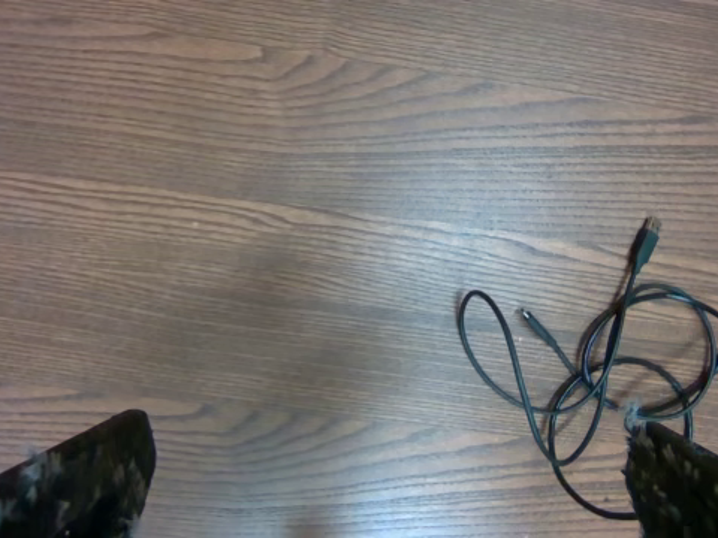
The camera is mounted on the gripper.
How far back from the lens is the knot at pixel (621,366)? I need it in millimetres. Use a full sentence.
The distance between the lens and the knot at pixel (621,366) is 386 millimetres.
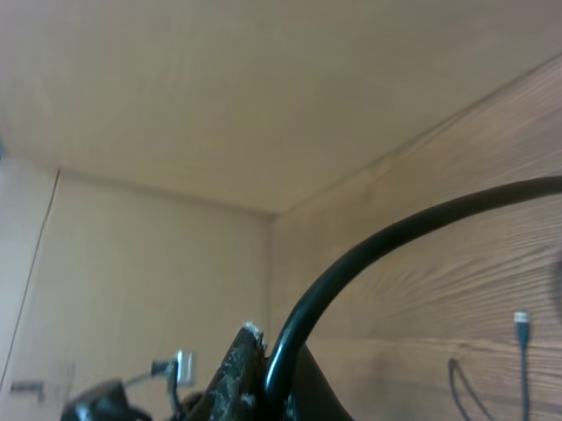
How far back from the lens is the tan wall at pixel (143,107)? I need it in millimetres. Use a full sentence.
The distance between the lens and the tan wall at pixel (143,107) is 697 millimetres.
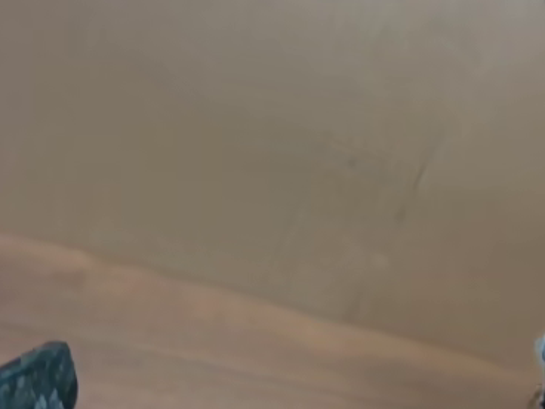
How far back from the lens is the tan wall at pixel (286,111)? I need it in millimetres. Use a full sentence.
The distance between the lens and the tan wall at pixel (286,111) is 605 millimetres.
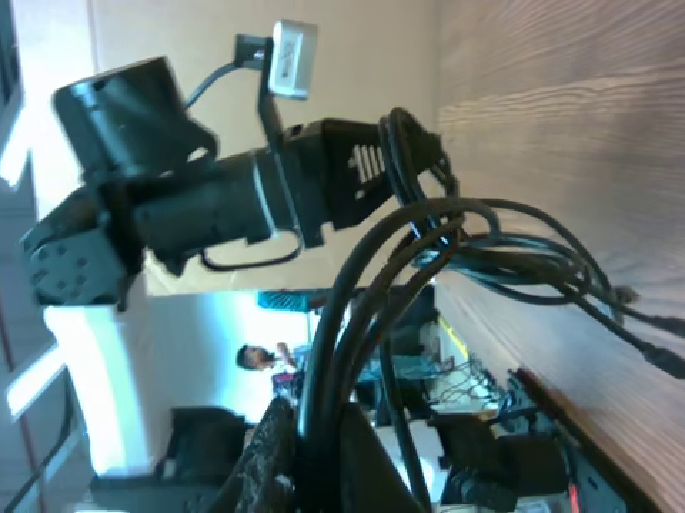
How far back from the lens is point (624,438)? I need it in millimetres. Use a full sentence.
The distance between the lens and point (624,438) is 435 millimetres.
